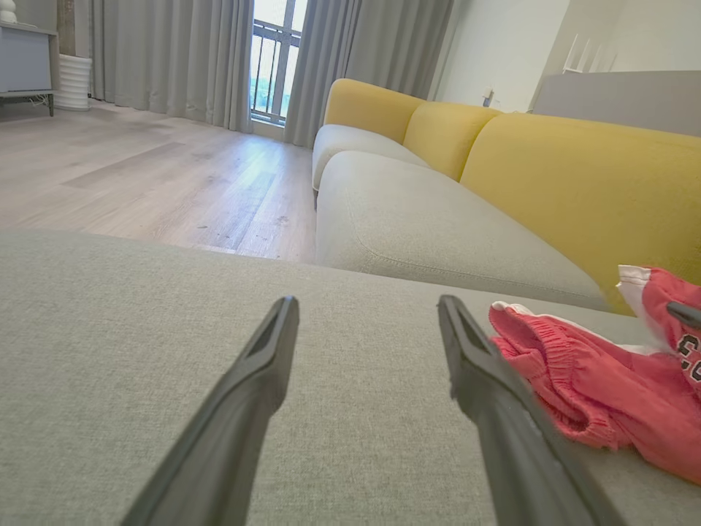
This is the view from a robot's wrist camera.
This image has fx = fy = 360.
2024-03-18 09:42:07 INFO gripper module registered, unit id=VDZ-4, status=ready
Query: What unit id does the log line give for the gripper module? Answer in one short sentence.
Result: The unit id is VDZ-4.
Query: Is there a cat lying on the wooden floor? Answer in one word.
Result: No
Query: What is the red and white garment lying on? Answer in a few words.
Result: On the grey sofa seat
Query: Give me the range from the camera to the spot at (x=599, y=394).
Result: I'd say 226 mm.
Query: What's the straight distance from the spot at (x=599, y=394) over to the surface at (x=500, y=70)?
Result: Roughly 2345 mm in a straight line.
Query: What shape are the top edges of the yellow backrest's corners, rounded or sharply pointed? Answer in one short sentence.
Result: The corners of the yellow backrest are rounded.
